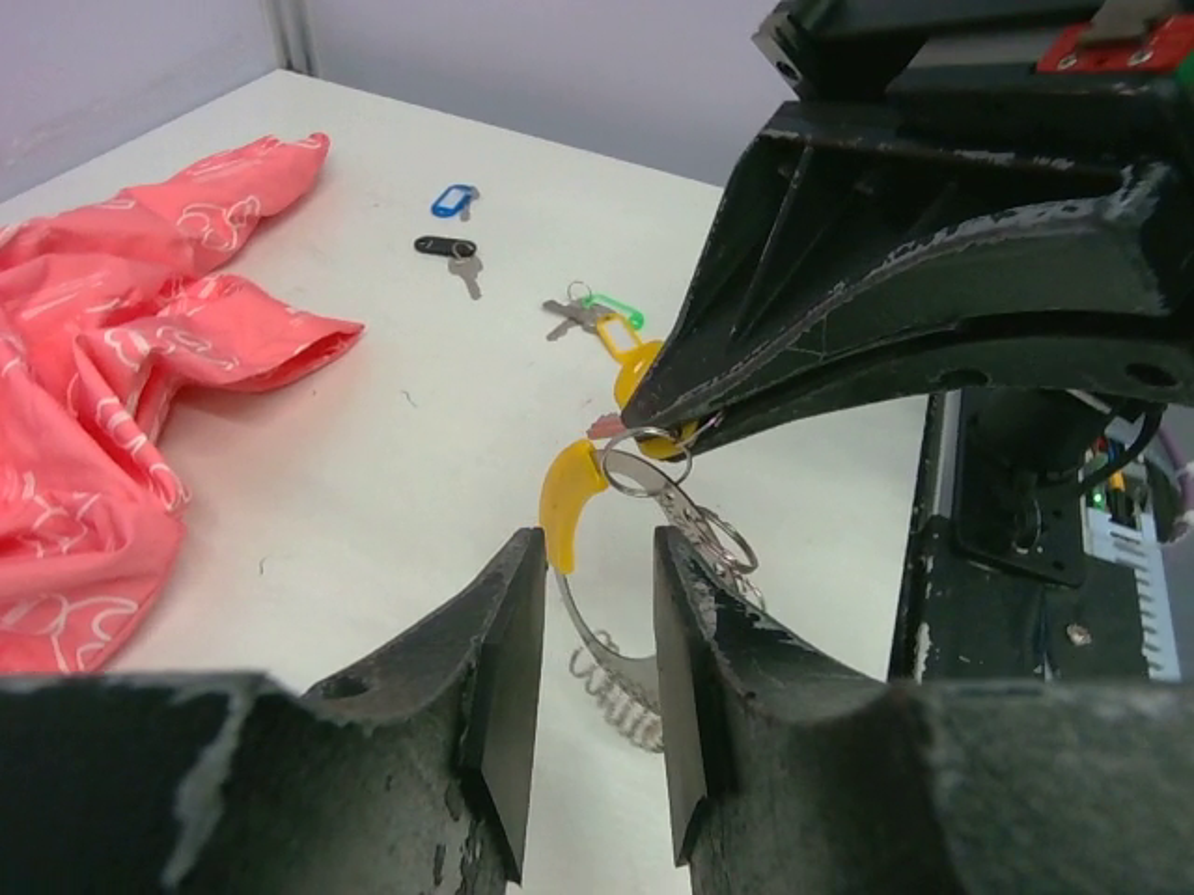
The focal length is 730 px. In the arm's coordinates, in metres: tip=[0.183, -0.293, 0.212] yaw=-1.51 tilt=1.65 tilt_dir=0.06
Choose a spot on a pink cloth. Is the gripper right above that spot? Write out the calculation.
Pink cloth: at (109, 521)
Where the gripper would land: (575, 836)
Gap right in the picture ≈ -0.205 m
Gap up in the picture ≈ 0.106 m
Picture right, in the arm's axes = (cos(yaw), sin(yaw)) = (cos(-1.51), sin(-1.51)) = (0.061, -0.998)
Picture up, in the arm's axes = (-sin(yaw), cos(yaw)) = (0.998, 0.061)
Move = gap right × picture right + gap up × picture up = -0.205 × (0.061, -0.998) + 0.106 × (0.998, 0.061) = (0.093, 0.211) m
Goal = tip + move = (0.183, -0.293) + (0.093, 0.211) = (0.276, -0.082) m
Distance to move = √(0.093² + 0.211²) = 0.231 m
Lined up (within 0.02 m)? 0.231 ≥ 0.02, so no
